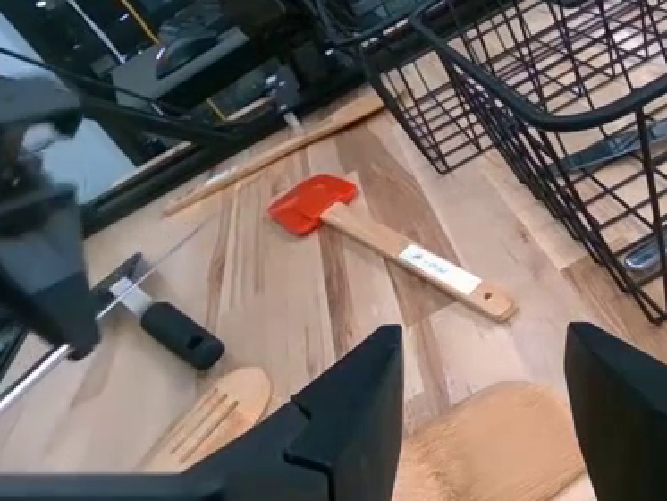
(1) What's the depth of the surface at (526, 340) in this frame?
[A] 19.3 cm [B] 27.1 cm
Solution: B
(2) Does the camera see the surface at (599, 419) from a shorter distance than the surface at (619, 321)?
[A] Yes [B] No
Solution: A
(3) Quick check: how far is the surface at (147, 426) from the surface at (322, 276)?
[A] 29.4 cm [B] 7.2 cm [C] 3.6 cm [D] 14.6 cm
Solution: D
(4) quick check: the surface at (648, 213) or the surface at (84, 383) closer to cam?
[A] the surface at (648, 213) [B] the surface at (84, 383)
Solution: A
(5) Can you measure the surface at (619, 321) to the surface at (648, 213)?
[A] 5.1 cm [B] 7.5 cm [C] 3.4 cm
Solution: B
